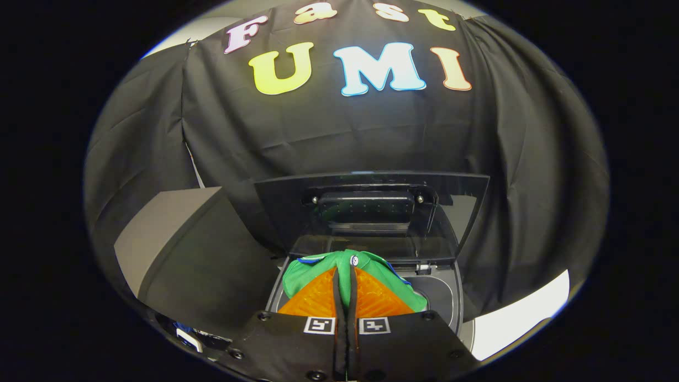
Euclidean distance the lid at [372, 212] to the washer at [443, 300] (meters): 0.290
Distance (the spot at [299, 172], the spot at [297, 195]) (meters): 0.649
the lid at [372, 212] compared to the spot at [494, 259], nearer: lid at [372, 212]
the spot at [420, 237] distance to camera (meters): 0.284
